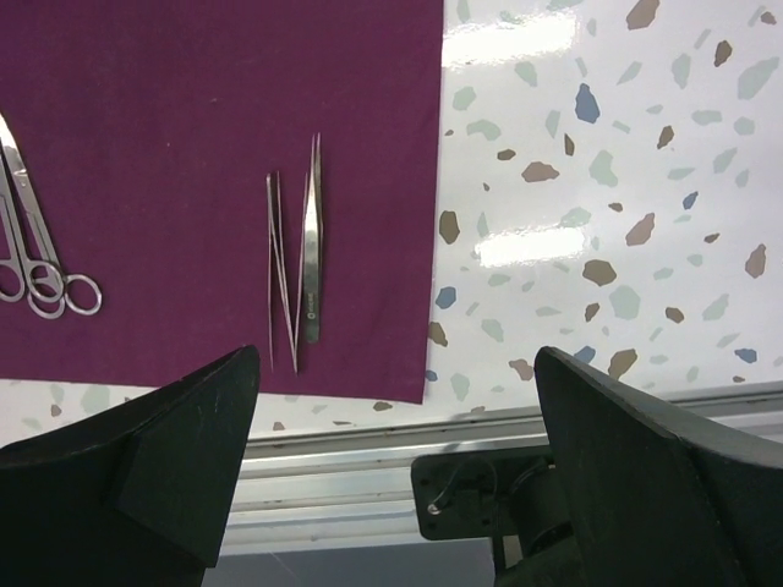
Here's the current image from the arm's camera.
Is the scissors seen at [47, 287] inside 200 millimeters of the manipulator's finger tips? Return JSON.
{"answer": false}

